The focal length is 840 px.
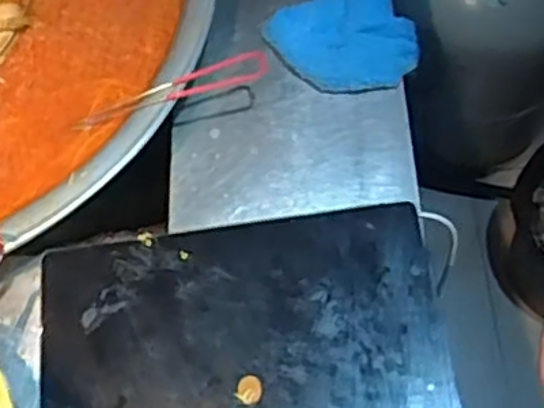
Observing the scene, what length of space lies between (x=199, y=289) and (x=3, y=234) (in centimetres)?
15.6

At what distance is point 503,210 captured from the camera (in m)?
1.517

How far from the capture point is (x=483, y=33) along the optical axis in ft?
3.755

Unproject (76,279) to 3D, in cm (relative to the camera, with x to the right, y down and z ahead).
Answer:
(-15.4, 5.8, 66.6)

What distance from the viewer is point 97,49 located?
2.362ft

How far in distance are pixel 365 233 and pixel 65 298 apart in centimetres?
23.7

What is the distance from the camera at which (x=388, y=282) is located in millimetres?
644

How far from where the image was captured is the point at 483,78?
3.923ft

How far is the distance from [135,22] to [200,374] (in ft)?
1.012

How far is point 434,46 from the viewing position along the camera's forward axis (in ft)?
3.779

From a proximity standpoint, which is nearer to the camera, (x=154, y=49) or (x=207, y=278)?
(x=207, y=278)

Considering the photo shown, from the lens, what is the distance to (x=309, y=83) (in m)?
0.733

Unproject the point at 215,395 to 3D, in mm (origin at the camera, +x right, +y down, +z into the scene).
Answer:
(-41, 135, 619)

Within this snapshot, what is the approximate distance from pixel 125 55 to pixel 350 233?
0.246 metres

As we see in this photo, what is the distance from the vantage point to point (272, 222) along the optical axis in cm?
67.6

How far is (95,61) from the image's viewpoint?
2.347 ft

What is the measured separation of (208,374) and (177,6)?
0.319m

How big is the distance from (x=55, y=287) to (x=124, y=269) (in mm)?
57

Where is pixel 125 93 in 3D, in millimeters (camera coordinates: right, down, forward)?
(-123, -94, 699)

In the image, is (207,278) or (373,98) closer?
(207,278)

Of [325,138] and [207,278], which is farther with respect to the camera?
[325,138]
